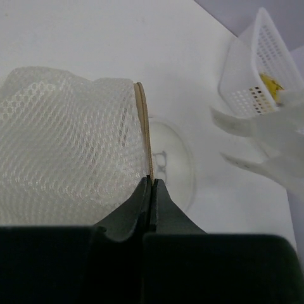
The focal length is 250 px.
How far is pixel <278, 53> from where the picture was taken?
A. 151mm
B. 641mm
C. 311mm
B
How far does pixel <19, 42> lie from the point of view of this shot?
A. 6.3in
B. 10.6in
B
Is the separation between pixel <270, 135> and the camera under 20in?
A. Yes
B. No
A
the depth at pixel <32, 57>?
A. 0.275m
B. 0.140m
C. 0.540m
A
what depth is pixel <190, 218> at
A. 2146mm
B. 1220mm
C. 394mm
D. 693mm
C
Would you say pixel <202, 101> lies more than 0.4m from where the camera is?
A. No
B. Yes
B
